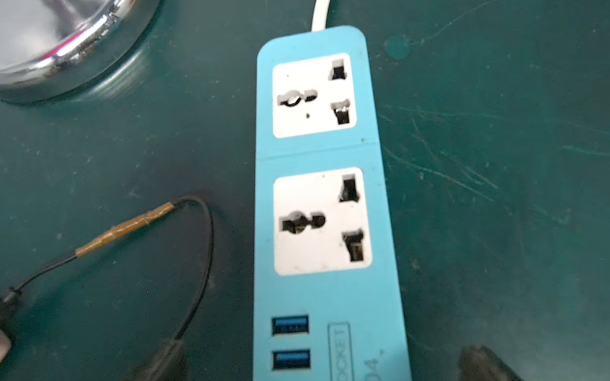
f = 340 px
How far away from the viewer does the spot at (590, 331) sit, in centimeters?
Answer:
11.2
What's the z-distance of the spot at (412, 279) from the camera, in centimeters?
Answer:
13.0
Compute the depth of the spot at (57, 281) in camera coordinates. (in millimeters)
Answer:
167
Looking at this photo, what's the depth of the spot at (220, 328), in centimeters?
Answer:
14.2
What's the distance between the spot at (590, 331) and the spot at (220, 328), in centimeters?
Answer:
13.6
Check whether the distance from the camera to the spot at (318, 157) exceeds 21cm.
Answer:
Nope.
